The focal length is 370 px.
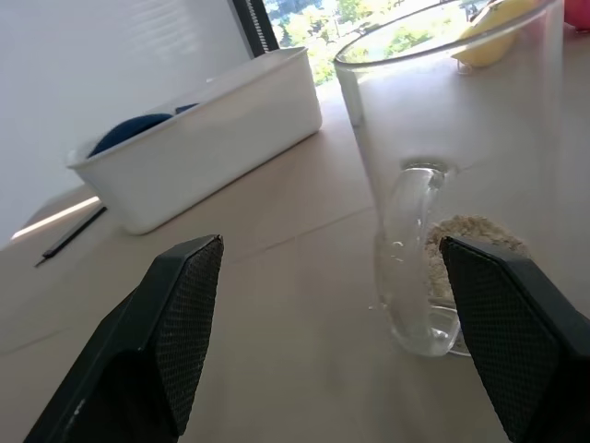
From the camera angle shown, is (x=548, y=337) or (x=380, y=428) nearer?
(x=548, y=337)

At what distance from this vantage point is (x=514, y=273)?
0.071 meters

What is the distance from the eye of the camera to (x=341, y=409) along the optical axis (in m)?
0.126

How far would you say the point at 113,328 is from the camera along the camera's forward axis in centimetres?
6.0

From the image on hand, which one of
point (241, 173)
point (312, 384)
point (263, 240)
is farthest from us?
point (241, 173)

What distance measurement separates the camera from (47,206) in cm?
55.1

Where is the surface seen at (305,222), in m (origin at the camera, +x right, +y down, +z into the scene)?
(0.006, 0.000, 0.244)

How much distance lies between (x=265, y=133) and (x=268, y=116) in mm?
16

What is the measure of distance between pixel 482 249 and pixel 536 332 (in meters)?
0.025

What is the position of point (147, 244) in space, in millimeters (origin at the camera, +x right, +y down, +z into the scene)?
(-128, 18, 313)

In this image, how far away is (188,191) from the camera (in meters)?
0.333

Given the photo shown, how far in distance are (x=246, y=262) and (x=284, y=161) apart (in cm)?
15.2

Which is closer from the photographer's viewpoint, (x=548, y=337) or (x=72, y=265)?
(x=548, y=337)

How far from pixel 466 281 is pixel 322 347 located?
0.078 meters

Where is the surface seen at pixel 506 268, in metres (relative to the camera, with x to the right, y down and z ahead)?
(0.042, 0.009, 0.073)

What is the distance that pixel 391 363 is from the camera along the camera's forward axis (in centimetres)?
13.2

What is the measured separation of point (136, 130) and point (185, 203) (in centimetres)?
7.4

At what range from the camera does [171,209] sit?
328 mm

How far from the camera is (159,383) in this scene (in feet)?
0.196

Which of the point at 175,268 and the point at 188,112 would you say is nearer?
the point at 175,268

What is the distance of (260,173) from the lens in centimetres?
35.1

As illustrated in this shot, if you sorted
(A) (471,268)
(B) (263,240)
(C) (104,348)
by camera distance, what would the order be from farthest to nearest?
(B) (263,240) → (A) (471,268) → (C) (104,348)
